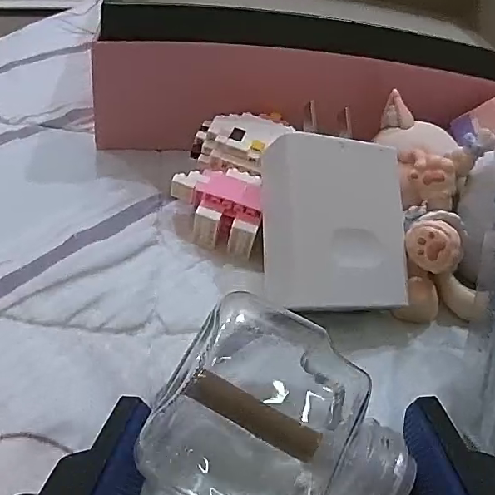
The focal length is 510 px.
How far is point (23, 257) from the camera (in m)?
0.142
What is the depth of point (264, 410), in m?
0.106
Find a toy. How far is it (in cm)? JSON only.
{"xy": [228, 210], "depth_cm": 15.7}
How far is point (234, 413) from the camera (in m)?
0.106
